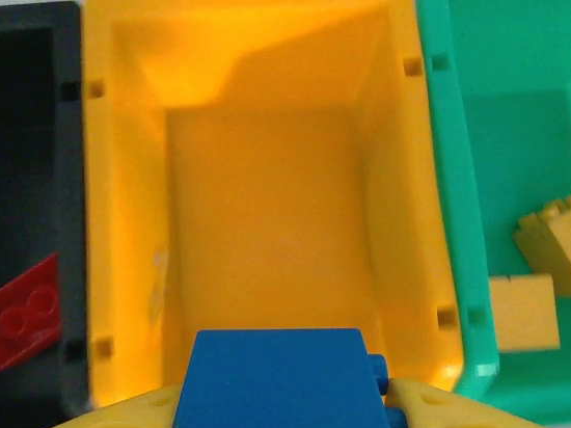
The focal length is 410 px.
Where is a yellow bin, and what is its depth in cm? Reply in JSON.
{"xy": [262, 192], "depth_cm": 21.5}
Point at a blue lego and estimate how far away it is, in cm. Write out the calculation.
Position in the image: (280, 418)
Endpoints: (175, 413), (385, 413)
Span in the image = 385 - 175 = 210 px
True span: about 3.7 cm
Distance = focal length * true span / span in the image = 410 * 3.7 / 210 = 7.2 cm
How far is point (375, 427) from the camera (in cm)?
7.0
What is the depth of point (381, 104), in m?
0.166
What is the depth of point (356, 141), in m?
0.218
